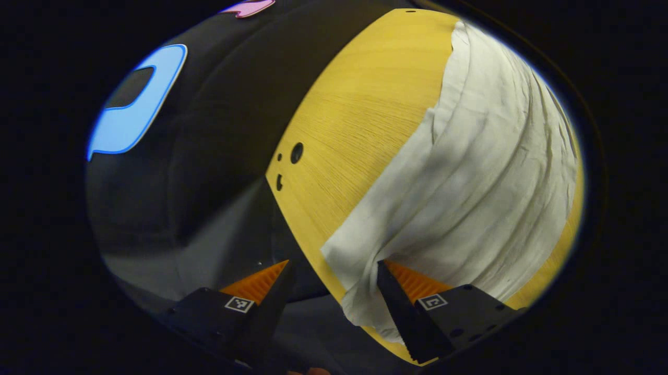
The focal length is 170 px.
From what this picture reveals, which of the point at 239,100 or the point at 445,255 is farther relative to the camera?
the point at 239,100

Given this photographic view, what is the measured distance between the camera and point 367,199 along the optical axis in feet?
0.730

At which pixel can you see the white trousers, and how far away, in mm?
(469, 177), 121 mm

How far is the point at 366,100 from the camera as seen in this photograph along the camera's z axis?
0.262 m

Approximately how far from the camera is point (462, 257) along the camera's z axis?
0.374ft

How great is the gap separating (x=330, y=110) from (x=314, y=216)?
0.263m

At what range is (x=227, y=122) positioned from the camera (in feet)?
1.040

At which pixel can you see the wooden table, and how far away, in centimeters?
[355, 104], 28.1 centimeters

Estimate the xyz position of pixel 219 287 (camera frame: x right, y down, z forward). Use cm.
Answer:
(-38.3, 37.1, 37.1)

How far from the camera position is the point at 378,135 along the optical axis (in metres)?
0.233

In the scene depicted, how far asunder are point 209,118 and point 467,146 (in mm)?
467

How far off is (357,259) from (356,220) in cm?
6.3

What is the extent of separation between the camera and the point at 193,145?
280mm

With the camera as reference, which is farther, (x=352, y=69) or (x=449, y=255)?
(x=352, y=69)

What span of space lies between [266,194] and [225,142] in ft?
0.834

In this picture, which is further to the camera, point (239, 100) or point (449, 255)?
point (239, 100)

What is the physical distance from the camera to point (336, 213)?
266 millimetres

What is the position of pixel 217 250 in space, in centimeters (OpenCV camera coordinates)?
(-37.4, 21.8, 41.0)

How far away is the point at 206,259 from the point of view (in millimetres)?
378
